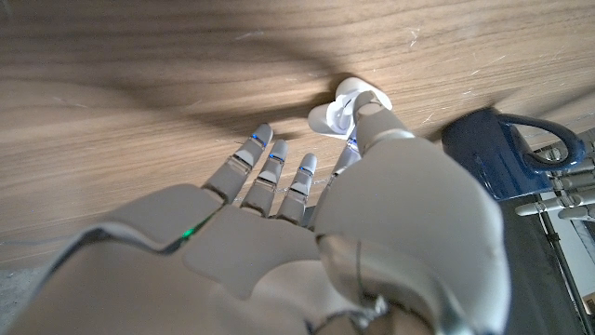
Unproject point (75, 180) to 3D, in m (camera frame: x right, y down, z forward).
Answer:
(-0.204, 0.004, 0.187)

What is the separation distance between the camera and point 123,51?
0.099m

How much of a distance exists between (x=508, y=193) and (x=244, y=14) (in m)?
0.322

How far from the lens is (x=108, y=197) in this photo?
23.4cm

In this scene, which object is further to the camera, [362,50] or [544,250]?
[544,250]

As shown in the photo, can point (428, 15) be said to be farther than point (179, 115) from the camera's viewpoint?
No

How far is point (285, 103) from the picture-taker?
0.162 metres

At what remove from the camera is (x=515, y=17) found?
0.138 m

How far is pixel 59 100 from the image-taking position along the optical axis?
0.113 meters

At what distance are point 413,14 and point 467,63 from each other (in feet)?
0.298

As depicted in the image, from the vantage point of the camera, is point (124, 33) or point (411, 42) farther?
point (411, 42)

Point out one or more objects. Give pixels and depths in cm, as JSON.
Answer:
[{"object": "AirPods", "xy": [339, 111], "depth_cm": 14.9}]

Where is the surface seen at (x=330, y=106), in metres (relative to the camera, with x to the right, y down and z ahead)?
(0.021, -0.046, 0.150)

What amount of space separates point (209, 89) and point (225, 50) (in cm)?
3.0

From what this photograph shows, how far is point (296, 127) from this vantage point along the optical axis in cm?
19.5

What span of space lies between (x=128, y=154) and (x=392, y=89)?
229 millimetres

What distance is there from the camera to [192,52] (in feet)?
0.352

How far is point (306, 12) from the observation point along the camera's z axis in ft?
0.337
